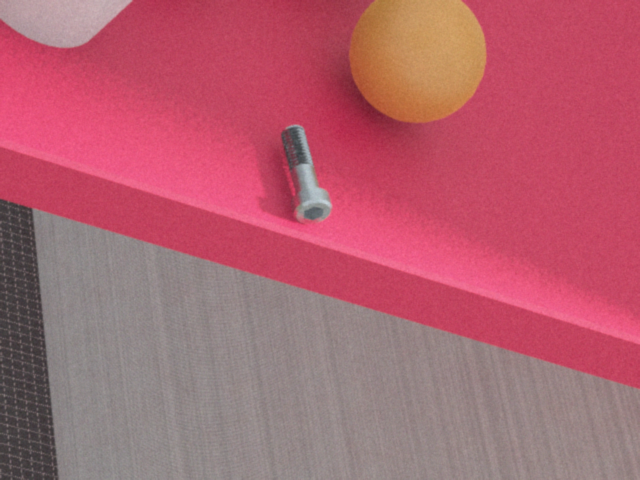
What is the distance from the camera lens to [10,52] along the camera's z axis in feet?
3.305

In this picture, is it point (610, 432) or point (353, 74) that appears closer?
point (353, 74)

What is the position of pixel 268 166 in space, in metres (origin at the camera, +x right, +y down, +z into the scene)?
(-0.020, -0.029, 1.055)

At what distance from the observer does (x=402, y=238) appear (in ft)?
3.533

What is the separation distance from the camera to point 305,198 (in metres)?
1.036

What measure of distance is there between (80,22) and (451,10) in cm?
16.4

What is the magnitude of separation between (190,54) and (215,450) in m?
0.708

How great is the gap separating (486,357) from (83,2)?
22.38 inches

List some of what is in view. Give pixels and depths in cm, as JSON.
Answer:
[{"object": "bolt", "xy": [304, 178], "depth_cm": 104.5}]

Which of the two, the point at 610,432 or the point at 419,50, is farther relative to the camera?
the point at 610,432

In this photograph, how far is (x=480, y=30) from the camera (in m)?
1.102

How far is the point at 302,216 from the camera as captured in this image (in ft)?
3.415

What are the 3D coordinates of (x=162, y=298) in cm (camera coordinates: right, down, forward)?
(-11.0, 4.1, 186.2)

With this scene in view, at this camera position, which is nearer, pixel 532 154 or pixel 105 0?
pixel 105 0

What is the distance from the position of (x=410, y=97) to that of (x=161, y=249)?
2.653 ft

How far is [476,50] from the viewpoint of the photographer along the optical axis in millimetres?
1094

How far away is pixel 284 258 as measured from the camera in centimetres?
105.1

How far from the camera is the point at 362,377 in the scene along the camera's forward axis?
63.80 inches
